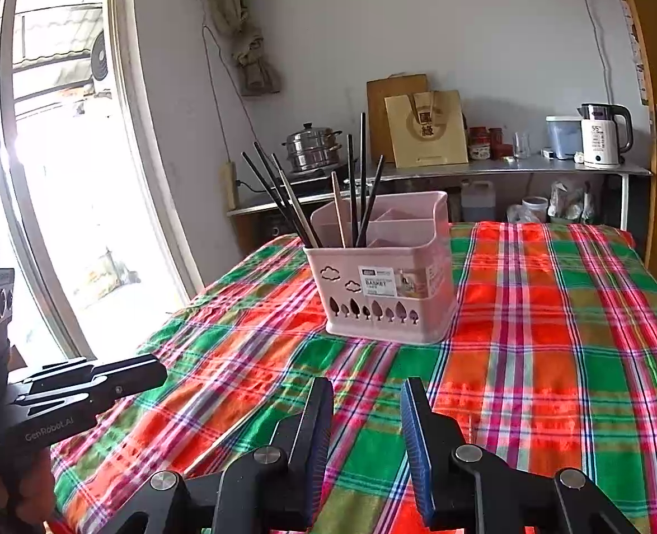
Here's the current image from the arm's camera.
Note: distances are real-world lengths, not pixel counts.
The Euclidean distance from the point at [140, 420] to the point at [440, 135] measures 137.9 centimeters.
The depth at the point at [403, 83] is 147.2 centimeters.
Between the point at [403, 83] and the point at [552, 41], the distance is 77.1 centimeters.
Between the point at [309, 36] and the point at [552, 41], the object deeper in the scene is the point at [309, 36].
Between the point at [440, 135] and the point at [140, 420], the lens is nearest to the point at [140, 420].
